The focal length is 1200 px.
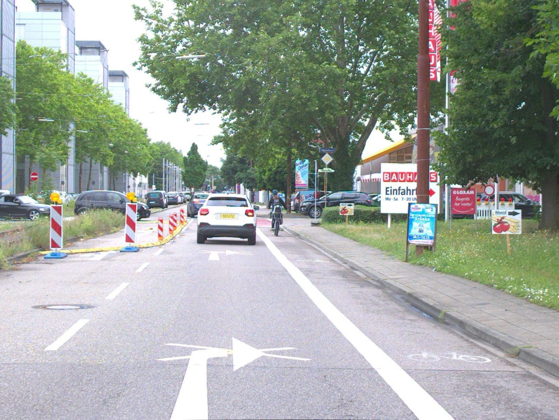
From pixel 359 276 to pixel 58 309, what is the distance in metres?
9.28

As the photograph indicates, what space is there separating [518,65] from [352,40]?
28.2m

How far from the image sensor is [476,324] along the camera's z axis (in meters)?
14.7

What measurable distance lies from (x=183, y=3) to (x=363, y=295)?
190 feet

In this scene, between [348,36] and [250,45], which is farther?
[250,45]

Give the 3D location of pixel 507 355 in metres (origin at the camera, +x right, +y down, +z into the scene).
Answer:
(2.41, 1.52, 12.66)

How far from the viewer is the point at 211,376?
10.3 metres

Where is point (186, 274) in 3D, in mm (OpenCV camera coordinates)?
(-1825, 1258, 23404)

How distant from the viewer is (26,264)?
1041 inches

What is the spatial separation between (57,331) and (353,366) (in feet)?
13.2

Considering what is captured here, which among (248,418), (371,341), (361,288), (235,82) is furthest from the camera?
(235,82)

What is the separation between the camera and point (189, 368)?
35.6 ft

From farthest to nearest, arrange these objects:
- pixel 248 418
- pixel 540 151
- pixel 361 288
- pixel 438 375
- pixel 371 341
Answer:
pixel 540 151 > pixel 361 288 > pixel 371 341 > pixel 438 375 > pixel 248 418

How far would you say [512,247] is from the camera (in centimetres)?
2625

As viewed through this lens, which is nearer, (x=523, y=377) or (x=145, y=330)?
(x=523, y=377)

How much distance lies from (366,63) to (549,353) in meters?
62.2

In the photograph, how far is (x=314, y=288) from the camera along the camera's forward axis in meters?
20.8

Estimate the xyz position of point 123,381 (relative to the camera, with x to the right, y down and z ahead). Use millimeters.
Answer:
(-1302, 1424, 10016)

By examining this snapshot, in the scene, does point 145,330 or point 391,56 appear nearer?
point 145,330

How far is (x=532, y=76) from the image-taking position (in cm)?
3827

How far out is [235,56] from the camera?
72215mm

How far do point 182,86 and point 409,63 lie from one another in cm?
1454

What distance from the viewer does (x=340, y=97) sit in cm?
6832
